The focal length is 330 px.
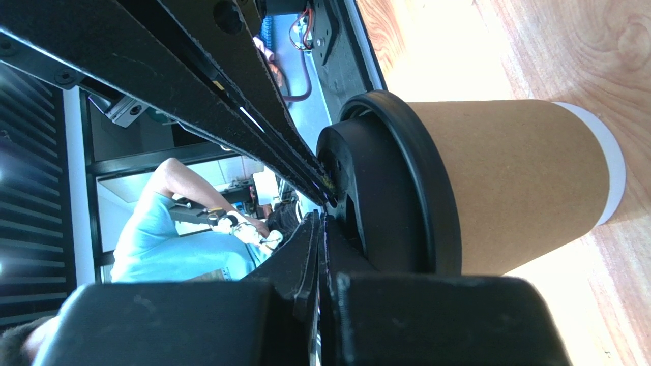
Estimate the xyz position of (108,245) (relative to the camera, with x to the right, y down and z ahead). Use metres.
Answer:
(-2.535, 0.757, 3.876)

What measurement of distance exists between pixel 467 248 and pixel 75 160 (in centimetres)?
472.2

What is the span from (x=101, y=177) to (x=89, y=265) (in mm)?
1058

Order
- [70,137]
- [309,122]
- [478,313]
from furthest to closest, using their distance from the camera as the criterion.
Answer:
1. [70,137]
2. [309,122]
3. [478,313]

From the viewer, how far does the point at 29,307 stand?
9.541ft

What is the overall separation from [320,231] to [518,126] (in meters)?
0.08

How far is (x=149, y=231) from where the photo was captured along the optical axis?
3.652 ft

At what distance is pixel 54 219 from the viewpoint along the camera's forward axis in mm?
3452

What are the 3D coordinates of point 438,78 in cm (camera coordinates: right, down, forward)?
(7.9, -7.0, 22.0)

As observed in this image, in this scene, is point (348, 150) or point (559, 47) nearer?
point (348, 150)

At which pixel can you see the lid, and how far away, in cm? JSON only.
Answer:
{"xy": [397, 183], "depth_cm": 9.8}

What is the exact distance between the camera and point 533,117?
11.9cm

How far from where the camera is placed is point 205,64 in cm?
9.8

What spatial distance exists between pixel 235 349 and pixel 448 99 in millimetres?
217

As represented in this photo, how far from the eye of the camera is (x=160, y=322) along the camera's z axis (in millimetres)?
31

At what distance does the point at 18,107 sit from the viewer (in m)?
3.23

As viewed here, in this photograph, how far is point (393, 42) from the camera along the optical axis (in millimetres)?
267
